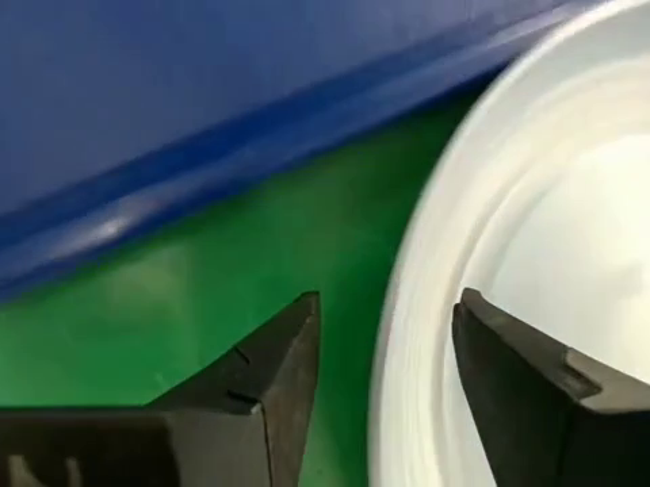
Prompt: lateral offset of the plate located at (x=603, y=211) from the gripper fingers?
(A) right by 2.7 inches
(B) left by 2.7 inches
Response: A

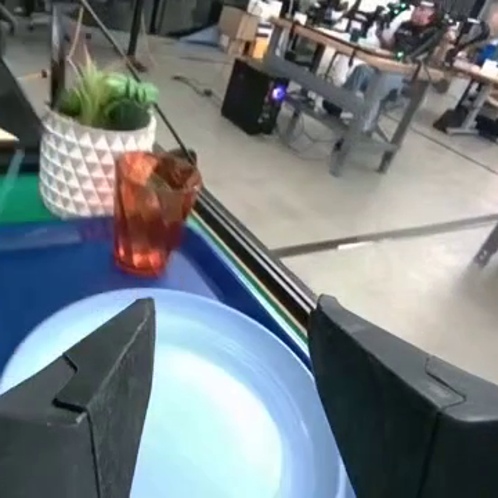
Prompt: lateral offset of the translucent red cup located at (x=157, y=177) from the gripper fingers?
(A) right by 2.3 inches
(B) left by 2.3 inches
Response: B

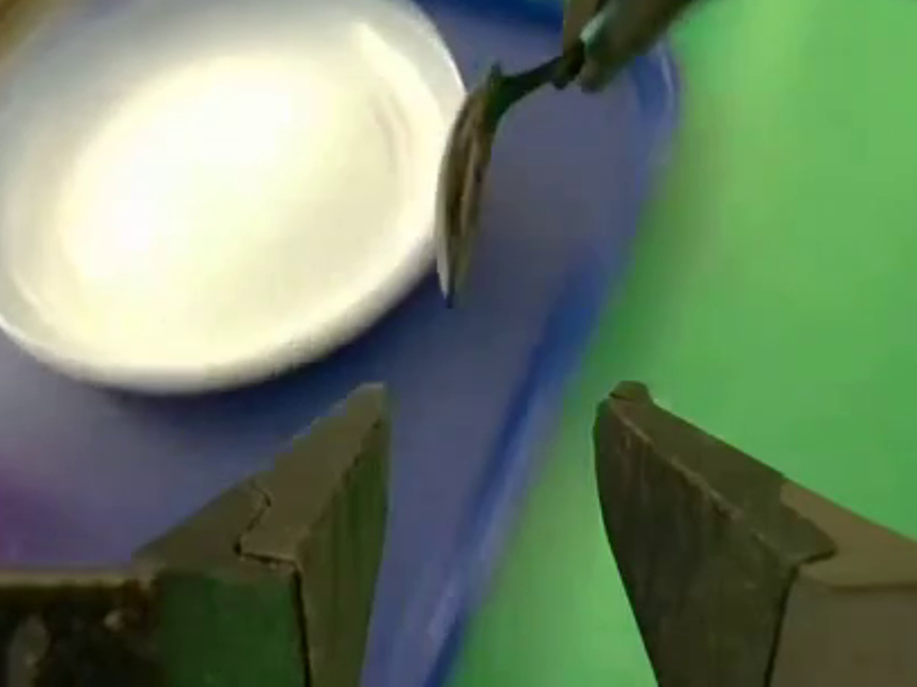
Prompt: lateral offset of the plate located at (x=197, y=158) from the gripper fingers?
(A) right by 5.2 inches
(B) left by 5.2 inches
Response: B

